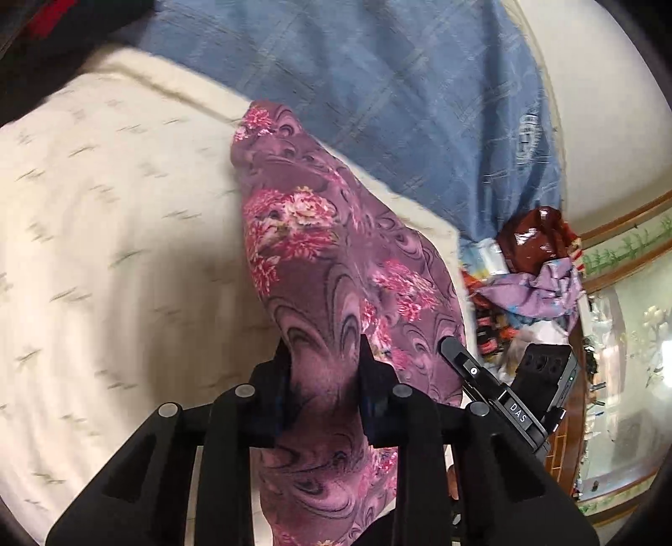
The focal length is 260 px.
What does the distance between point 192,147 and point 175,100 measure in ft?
0.25

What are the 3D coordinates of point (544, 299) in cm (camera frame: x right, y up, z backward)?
(56.0, -6.0, -47.8)

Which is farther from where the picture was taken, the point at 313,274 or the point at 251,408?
the point at 313,274

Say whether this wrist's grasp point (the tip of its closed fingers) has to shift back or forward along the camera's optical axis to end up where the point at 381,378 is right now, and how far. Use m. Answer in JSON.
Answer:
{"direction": "back", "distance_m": 0.036}

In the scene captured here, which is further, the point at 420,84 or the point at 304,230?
the point at 420,84

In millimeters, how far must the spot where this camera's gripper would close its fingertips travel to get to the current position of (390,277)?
91

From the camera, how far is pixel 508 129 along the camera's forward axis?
0.970 ft

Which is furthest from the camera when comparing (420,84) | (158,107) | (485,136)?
(485,136)

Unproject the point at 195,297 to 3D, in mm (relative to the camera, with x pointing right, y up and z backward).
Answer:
(-82, -14, -151)

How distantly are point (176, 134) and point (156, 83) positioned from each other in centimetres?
9.4

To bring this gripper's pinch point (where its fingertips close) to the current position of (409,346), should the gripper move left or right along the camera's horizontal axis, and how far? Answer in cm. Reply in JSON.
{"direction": "right", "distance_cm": 6.3}

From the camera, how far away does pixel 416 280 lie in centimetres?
21.6

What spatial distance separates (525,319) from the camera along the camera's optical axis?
0.50m

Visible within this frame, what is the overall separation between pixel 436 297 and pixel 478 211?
1.233 feet

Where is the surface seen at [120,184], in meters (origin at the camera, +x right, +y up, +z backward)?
(-0.141, 0.063, -0.130)

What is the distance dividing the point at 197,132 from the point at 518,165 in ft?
1.79

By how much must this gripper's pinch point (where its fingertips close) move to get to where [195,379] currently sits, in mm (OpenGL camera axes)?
(-78, -28, -4)

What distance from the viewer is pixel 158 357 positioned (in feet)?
0.41

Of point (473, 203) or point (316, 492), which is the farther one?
point (473, 203)

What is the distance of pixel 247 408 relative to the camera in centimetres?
7.3

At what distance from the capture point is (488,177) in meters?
0.39

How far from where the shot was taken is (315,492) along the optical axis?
8.4 cm

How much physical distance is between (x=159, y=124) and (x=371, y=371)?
24.0cm

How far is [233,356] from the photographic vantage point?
0.16 metres

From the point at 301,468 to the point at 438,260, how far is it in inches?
9.31

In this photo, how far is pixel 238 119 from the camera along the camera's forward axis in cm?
22.4

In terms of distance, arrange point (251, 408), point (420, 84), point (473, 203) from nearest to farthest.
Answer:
1. point (251, 408)
2. point (420, 84)
3. point (473, 203)
